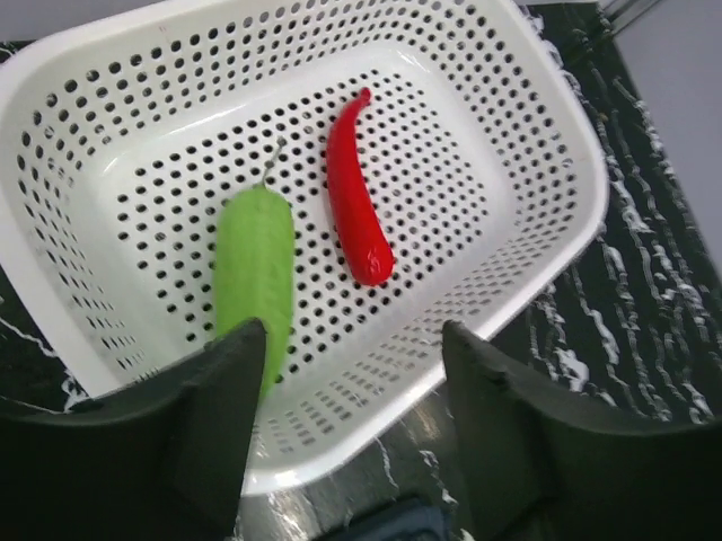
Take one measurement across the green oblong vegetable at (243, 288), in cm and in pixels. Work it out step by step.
Physical span ≈ 4.5 cm
Endpoints: (213, 288), (292, 289)
Span in the image = √((292 − 213)² + (289 − 288)²) = 79 px
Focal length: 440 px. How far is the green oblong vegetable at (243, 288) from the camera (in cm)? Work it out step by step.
Depth = focal length × physical span / span in the image = 440 × 4.5 / 79 = 25.1 cm
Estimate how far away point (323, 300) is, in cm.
30.6
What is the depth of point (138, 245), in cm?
27.1
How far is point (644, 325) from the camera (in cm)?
43.1
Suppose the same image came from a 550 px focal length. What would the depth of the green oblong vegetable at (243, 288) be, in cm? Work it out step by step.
Depth = focal length × physical span / span in the image = 550 × 4.5 / 79 = 31.3 cm
